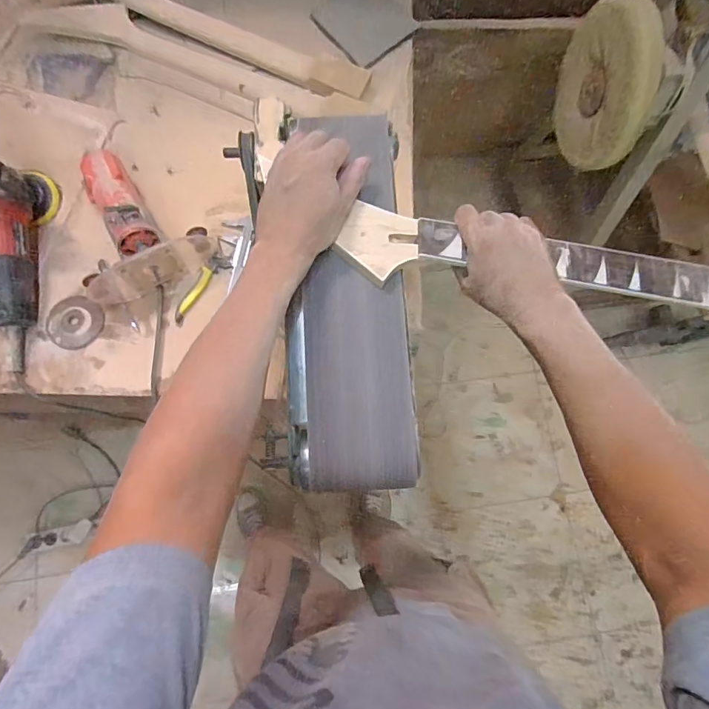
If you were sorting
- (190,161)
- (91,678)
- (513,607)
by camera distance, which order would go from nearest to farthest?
(91,678)
(190,161)
(513,607)

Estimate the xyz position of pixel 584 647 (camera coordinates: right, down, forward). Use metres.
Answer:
(0.625, 0.796, 1.125)

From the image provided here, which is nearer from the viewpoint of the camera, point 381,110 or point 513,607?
point 381,110

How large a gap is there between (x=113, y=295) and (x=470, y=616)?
0.678 m

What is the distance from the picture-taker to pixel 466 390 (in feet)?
4.482

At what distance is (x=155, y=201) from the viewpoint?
2.453 feet

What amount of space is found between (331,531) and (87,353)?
0.847 metres

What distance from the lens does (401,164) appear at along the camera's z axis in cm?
78.6

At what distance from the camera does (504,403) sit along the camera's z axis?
1.365 metres

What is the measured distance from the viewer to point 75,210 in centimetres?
75.2

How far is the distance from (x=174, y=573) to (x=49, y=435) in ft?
4.717

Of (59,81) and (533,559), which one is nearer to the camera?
(59,81)

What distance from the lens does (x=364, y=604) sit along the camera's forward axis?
482 millimetres

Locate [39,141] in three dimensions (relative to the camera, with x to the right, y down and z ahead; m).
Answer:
(-0.558, -0.376, 0.786)

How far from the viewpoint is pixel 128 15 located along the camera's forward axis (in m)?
0.830

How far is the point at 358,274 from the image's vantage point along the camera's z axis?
43.9 centimetres

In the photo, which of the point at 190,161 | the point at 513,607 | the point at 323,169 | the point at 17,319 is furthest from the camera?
the point at 513,607

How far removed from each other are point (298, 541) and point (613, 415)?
1.080 metres

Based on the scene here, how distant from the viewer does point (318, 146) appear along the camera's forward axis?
0.405 meters

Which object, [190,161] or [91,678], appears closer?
[91,678]

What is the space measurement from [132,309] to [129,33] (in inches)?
21.28

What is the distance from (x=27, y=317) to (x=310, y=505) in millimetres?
861

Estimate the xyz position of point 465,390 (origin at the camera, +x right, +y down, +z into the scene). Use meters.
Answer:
(0.358, 0.117, 1.367)
